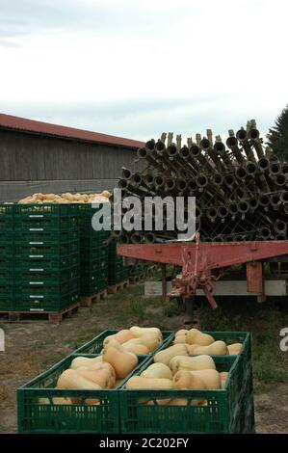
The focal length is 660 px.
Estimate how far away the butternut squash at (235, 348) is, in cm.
490.2
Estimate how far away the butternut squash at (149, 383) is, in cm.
386.3
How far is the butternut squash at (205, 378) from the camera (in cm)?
399.9
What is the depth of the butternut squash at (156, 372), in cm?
410.5
